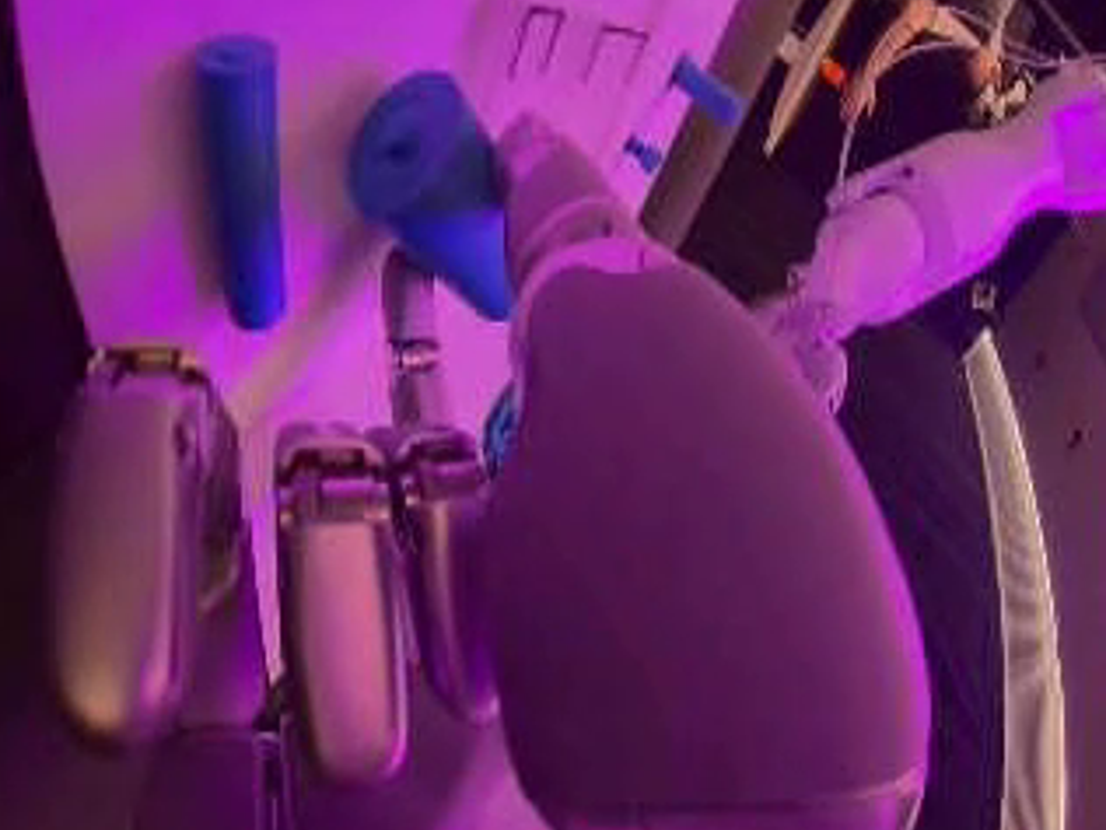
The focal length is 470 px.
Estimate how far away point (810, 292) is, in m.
0.378
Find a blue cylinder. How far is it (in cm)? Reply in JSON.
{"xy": [236, 71], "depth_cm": 6.3}
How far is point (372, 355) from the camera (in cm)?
17.0
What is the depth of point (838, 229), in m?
0.362
